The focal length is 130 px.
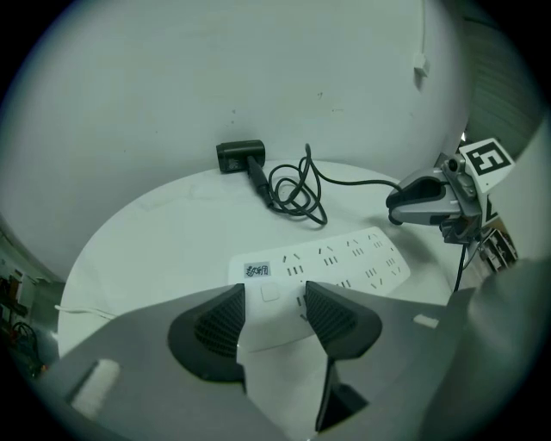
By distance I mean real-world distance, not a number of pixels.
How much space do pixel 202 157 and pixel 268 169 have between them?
18.9 centimetres

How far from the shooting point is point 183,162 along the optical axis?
1.002 ft

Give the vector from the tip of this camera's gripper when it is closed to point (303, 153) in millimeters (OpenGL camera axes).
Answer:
(85, 269, -290)

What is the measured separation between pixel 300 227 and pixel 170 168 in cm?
39.4

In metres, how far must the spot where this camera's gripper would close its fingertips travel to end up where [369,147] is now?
0.634

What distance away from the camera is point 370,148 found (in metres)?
0.449

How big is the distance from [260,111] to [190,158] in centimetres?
23.1

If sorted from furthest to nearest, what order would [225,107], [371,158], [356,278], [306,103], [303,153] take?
[371,158] → [303,153] → [306,103] → [225,107] → [356,278]

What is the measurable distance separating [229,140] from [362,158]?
1.746ft

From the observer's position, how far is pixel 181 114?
22.9 cm

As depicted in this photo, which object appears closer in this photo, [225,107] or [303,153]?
[225,107]

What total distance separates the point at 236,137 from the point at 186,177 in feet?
0.609

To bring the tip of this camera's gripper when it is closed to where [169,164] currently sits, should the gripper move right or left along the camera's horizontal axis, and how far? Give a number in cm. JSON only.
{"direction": "left", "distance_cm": 31.0}

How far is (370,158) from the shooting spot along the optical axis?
480 mm

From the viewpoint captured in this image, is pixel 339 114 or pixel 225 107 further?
pixel 339 114

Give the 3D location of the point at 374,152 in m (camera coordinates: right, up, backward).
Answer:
(0.451, 0.298, -0.467)

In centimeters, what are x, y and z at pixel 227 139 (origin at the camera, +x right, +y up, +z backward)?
(-12.9, 21.4, -31.1)

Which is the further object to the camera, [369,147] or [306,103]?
[369,147]

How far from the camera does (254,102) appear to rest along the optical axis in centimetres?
26.9

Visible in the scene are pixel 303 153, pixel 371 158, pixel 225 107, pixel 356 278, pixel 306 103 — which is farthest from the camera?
pixel 371 158

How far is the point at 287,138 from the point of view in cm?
35.5

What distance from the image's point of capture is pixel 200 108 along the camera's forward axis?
0.236 metres

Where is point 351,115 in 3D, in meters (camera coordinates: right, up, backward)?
(0.269, 0.363, -0.347)

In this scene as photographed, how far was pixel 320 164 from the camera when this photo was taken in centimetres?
42.6

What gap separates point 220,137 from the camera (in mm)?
300

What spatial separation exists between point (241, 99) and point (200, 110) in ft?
0.352
